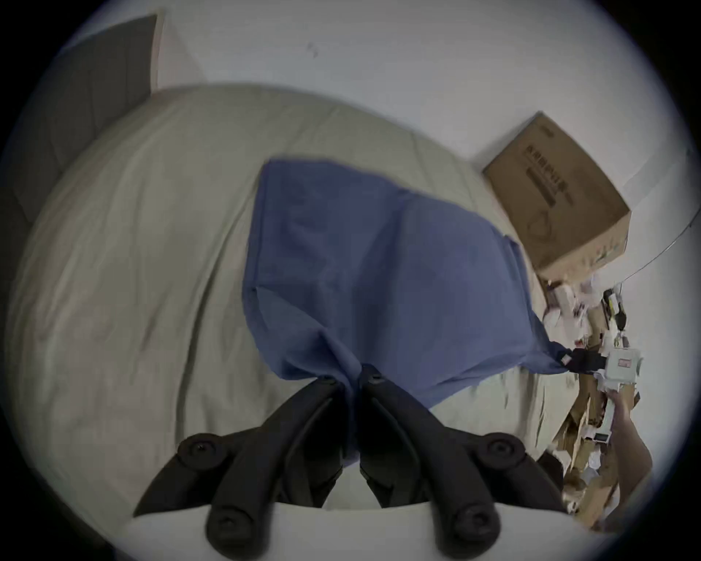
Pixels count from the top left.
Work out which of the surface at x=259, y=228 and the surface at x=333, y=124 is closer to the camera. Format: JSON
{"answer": "surface at x=259, y=228"}
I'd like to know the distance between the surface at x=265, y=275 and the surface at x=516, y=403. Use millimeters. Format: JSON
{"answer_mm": 481}
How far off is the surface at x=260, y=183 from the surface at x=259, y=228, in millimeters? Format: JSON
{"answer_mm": 84}
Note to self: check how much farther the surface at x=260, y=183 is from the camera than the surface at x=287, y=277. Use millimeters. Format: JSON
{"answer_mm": 43}
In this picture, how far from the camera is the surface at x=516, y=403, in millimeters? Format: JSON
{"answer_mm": 272}
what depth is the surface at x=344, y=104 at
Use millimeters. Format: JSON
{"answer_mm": 533}
